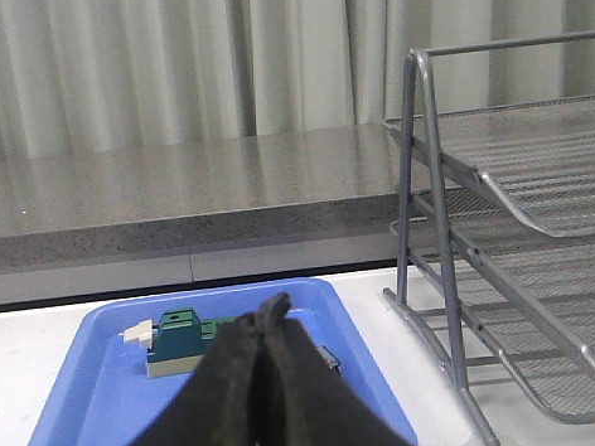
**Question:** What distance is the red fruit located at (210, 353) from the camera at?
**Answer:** I'd need a view that shows the red fruit, and this one doesn't.

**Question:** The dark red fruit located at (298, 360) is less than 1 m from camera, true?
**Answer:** I can't tell, because I don't see any dark red fruit.

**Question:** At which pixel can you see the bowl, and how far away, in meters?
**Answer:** I'd need a view that shows the bowl, and this one doesn't.

